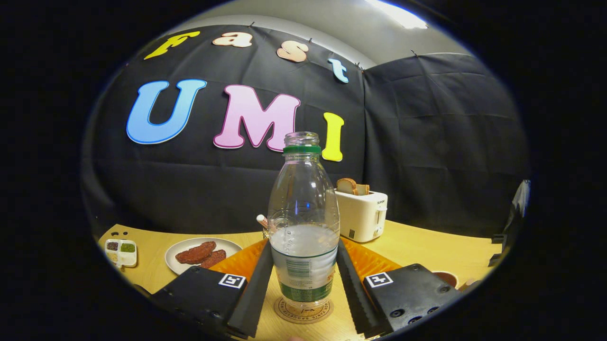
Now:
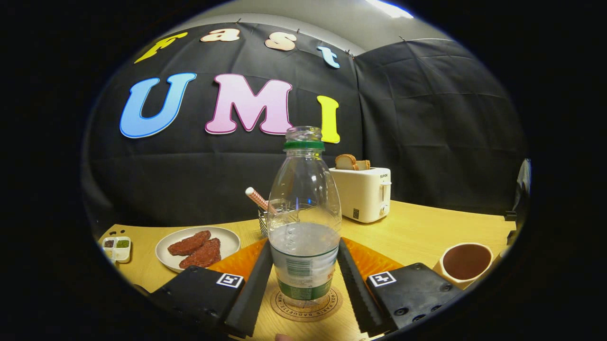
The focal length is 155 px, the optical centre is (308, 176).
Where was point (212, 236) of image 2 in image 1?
[218, 247]
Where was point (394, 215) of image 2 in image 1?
[387, 236]
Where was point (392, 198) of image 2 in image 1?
[387, 218]
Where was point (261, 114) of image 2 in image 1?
[268, 130]
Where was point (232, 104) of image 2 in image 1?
[241, 118]
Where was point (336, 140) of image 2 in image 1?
[339, 158]
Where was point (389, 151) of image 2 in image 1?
[389, 172]
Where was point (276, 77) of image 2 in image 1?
[285, 92]
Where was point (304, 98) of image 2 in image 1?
[311, 114]
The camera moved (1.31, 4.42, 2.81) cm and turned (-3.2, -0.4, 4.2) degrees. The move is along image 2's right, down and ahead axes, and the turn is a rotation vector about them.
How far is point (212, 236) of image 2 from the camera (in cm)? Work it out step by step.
In image 1: (218, 247)
Lens distortion: too large to triangulate
Depth ≈ 29.7 cm
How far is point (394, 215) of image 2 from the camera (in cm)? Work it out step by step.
In image 1: (387, 236)
Lens distortion: too large to triangulate
Depth ≈ 40.8 cm
